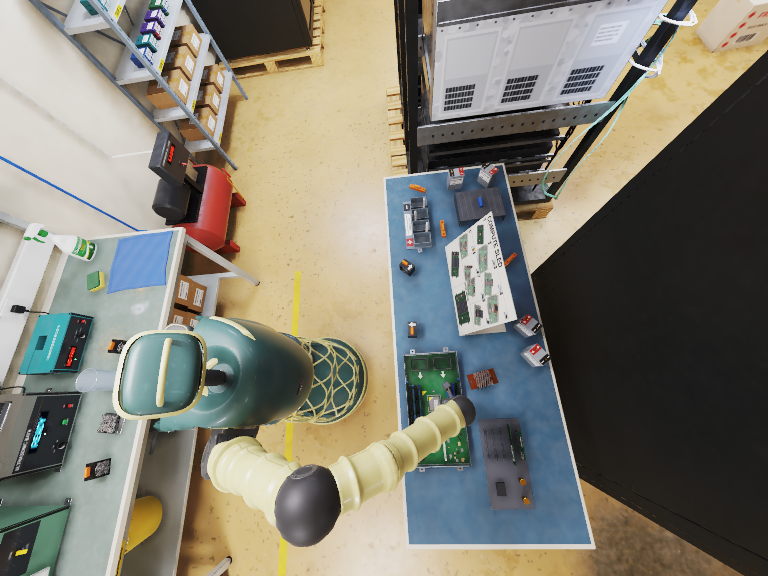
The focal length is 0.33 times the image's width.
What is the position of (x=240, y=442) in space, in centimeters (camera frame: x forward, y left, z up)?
(76.2, 39.3, -42.3)

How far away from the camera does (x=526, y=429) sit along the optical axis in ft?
3.441

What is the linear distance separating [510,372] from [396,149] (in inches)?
82.15

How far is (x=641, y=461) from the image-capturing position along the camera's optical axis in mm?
939

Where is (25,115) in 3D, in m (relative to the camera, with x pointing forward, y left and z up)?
(1.474, 1.898, 0.913)

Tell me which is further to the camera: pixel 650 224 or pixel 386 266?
pixel 386 266

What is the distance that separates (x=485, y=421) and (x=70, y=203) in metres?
2.520

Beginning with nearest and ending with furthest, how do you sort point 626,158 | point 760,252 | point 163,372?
point 163,372 < point 760,252 < point 626,158

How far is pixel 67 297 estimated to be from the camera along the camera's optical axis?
4.835 ft

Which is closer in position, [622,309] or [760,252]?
[760,252]

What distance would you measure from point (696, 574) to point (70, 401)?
324.2 cm

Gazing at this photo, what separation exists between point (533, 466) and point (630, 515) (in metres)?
1.241

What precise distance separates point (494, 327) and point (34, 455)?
1.924 m

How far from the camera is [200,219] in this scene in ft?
6.797

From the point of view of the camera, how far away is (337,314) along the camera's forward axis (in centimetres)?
217.8

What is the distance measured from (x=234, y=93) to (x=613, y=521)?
16.044 feet

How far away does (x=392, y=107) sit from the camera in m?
2.612

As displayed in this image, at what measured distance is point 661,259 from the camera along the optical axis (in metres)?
0.802

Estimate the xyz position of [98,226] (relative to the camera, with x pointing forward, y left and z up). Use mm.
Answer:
(1781, 1826, 393)

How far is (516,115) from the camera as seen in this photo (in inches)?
53.56

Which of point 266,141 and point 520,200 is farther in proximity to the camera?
point 266,141

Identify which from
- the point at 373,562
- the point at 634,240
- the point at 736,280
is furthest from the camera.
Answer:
the point at 373,562

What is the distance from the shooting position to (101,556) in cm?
107.3
